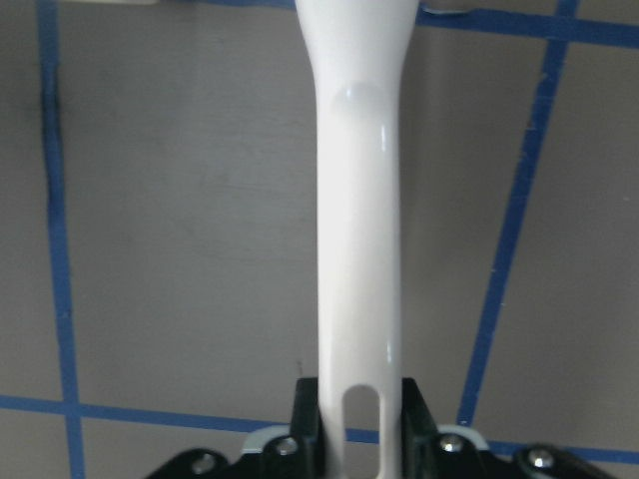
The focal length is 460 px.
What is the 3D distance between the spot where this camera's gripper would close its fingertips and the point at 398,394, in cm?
3.1

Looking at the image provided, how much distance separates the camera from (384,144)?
132mm

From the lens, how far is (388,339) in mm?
132

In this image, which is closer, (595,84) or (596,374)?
(595,84)

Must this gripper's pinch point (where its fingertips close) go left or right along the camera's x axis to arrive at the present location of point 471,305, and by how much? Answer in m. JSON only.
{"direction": "right", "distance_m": 0.070}

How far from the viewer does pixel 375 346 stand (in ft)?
0.43

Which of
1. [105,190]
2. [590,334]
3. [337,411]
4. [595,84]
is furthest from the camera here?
[590,334]

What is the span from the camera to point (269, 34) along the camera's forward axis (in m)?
0.21

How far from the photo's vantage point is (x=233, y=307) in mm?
259

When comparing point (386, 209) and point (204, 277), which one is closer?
point (386, 209)

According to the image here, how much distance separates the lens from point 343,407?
132 mm

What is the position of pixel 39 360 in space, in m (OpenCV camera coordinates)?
(-0.170, 0.074, 0.273)

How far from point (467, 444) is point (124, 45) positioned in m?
0.21

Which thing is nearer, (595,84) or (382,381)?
(382,381)

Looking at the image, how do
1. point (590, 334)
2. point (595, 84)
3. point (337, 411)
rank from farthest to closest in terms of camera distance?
point (590, 334) > point (595, 84) > point (337, 411)

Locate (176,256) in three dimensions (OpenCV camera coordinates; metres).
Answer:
(-0.081, 0.011, 0.250)

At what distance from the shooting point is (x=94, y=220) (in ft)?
0.80

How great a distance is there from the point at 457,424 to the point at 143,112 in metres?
0.25

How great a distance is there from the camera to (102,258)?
0.25 m

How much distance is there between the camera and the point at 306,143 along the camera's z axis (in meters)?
0.23

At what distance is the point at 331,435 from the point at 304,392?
0.02 m

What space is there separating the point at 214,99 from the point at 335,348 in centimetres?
14.5

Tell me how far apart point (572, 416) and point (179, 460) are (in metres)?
0.26

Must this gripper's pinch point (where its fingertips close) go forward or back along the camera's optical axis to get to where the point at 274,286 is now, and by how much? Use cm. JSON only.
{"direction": "forward", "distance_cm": 9.5}

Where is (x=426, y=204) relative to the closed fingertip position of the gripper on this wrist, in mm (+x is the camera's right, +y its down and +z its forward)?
(41, -77, 77)

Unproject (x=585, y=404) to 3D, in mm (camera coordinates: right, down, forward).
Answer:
(156, 101, 276)

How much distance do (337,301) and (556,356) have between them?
7.62 inches
